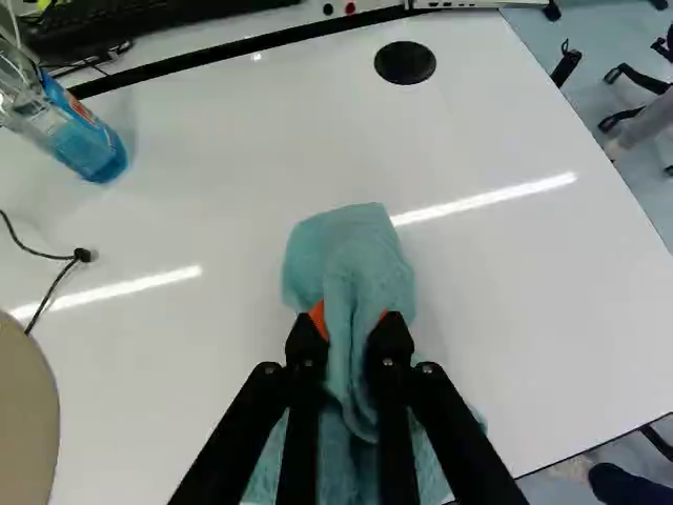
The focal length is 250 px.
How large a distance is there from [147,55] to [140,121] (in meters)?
0.14

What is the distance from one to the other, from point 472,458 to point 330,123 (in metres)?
0.37

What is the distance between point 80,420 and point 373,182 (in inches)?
15.64

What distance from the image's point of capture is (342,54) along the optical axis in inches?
14.87

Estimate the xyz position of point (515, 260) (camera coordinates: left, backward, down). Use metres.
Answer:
(-0.187, -0.276, -0.002)

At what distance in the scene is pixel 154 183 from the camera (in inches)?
12.58

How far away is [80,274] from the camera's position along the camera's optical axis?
28.6 cm

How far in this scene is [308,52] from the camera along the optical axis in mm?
380

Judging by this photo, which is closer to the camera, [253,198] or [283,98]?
[253,198]

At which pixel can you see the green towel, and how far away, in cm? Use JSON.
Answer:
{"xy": [352, 264], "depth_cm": 14.0}

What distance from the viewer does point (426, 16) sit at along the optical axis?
39.7 centimetres

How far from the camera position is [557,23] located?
150.1cm

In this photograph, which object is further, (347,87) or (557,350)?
(347,87)

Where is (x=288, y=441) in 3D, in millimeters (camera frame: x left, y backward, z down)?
(21, -93, 67)

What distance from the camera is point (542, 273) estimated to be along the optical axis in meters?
0.27

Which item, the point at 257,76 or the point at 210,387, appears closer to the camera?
the point at 210,387

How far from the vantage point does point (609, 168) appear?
30.6 cm

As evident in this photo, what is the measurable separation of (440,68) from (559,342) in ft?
1.27
